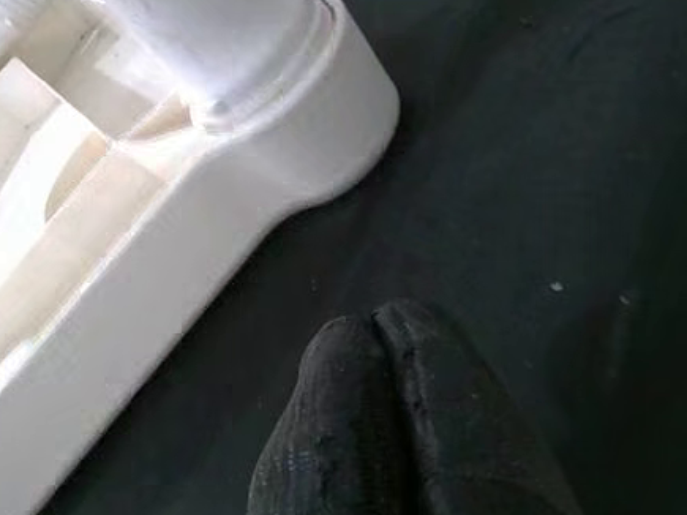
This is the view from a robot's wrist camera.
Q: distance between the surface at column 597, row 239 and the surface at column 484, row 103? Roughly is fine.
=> approximately 49mm
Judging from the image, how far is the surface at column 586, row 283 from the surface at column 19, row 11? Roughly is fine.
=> approximately 257mm
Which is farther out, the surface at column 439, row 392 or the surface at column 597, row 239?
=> the surface at column 597, row 239
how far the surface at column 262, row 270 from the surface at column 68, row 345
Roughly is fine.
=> approximately 54mm
